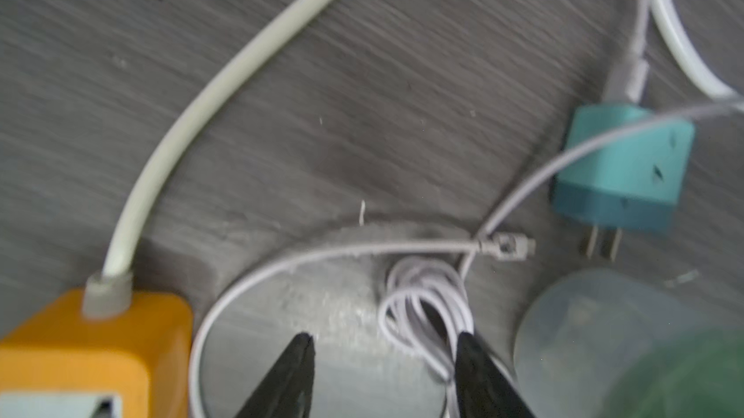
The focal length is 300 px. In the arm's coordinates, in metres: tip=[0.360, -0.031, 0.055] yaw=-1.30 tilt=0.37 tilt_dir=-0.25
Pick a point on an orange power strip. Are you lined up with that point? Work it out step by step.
Orange power strip: pixel (75, 379)
Spot straight below the gripper: (361, 291)
Offset right in the image ≈ -0.089 m
Offset up in the image ≈ -0.001 m
Image right, in the arm's axes = (cos(yaw), sin(yaw)) = (cos(-1.30), sin(-1.30)) = (0.267, -0.964)
Image up, in the arm's axes = (-sin(yaw), cos(yaw)) = (0.964, 0.267)
Move = offset right · image right + offset up · image up = -0.089 · (0.267, -0.964) + (-0.001) · (0.964, 0.267) = (-0.025, 0.086) m
Goal = tip + move = (0.360, -0.031) + (-0.025, 0.086) = (0.335, 0.055) m
Distance to move = √((-0.025)² + 0.086²) = 0.090 m
Lined up (within 0.02 m)? 0.090 ≥ 0.02, so no
